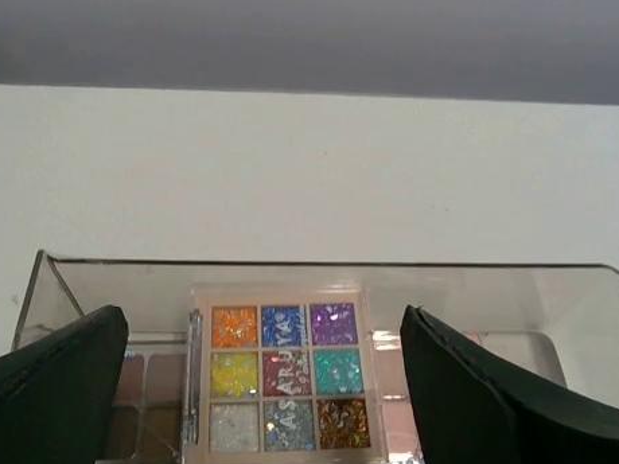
Q: Work out how far the spot at pixel (x=596, y=195) is from the camera's viewpoint. In millimetres, please. Format: JSON
A: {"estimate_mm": 316}
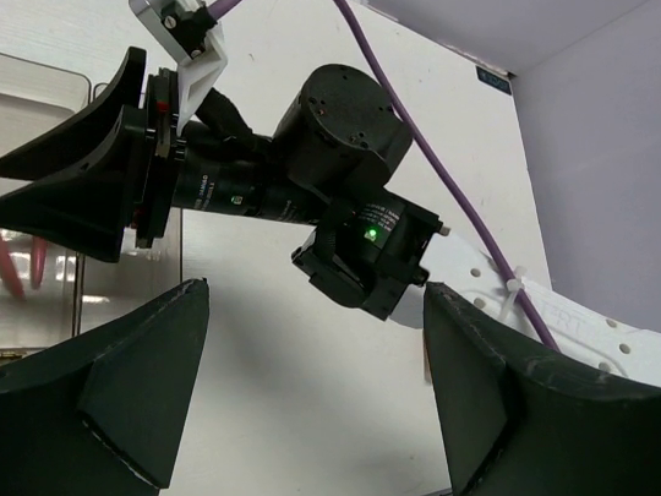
Q: Work out how far the spot at pixel (x=418, y=217) is from the camera's viewpoint. In millimetres, please. Format: JSON
A: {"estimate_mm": 328}
